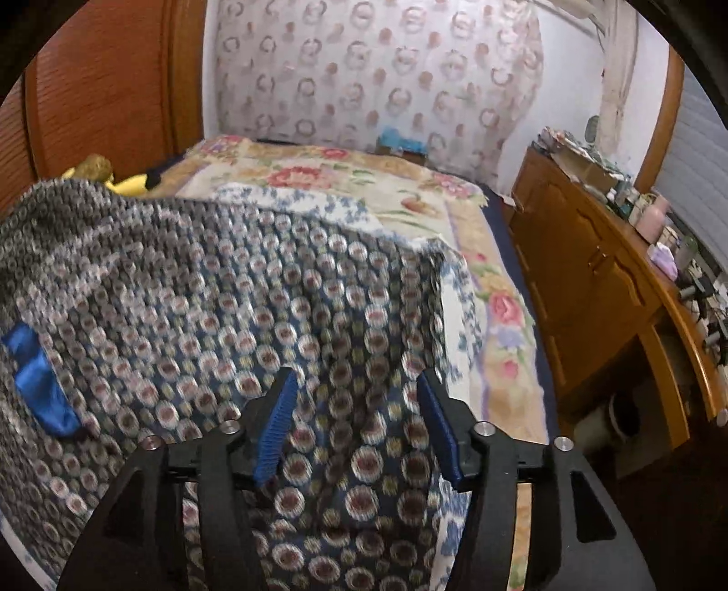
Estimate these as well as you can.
(1) Which object has the greater depth, the point at (x=442, y=227) or the floral bed cover at pixel (x=319, y=177)?
Solution: floral bed cover at pixel (x=319, y=177)
(2) Range to the point at (x=403, y=162), in cm?
Solution: 117.0
(3) The wooden cabinet at pixel (x=592, y=273): more than 200 cm from the lens or not? (Y/N)
Solution: N
(4) Estimate how far from the lens the point at (x=578, y=220) is. Report lengths in cm.
Solution: 97.6
